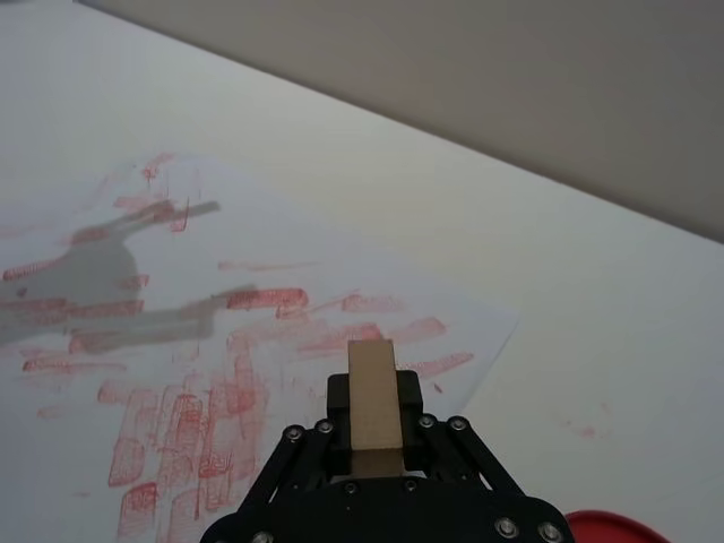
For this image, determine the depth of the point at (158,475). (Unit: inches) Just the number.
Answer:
6.8
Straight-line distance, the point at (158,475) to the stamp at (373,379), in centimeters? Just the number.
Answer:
9.3
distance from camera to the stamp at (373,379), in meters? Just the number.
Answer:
0.162
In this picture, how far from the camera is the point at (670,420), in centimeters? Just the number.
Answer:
19.8
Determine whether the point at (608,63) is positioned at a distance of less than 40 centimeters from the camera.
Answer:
Yep
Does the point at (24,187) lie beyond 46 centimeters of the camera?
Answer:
Nope
